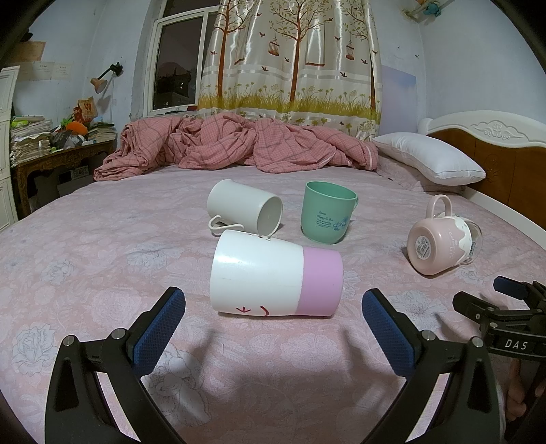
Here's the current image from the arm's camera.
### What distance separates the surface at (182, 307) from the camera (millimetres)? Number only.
102

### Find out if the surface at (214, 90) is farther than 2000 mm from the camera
No.

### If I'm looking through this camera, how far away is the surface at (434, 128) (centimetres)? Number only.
99.1

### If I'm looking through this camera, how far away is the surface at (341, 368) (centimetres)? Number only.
12.5

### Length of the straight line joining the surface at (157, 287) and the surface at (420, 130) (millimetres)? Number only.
1708

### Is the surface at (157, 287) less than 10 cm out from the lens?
No.

